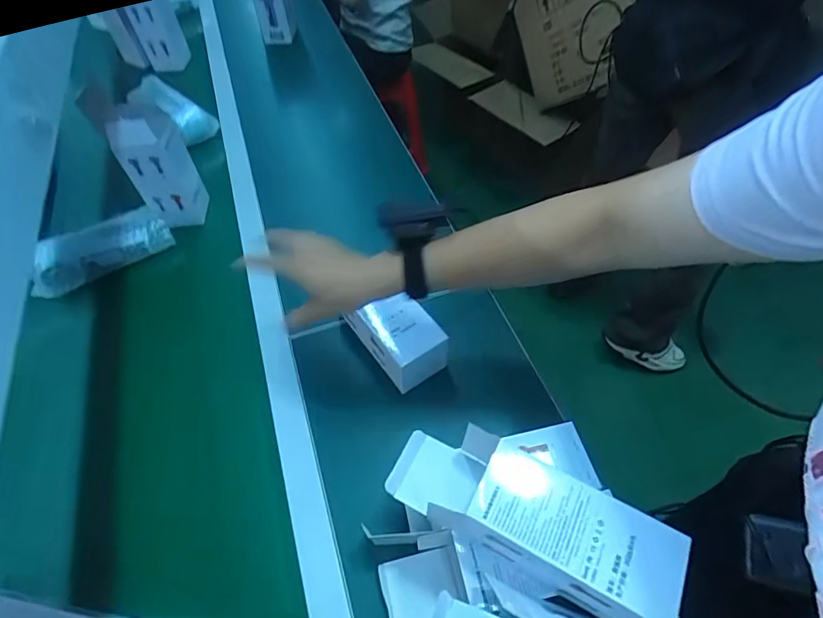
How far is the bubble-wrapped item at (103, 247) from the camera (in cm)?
66.0
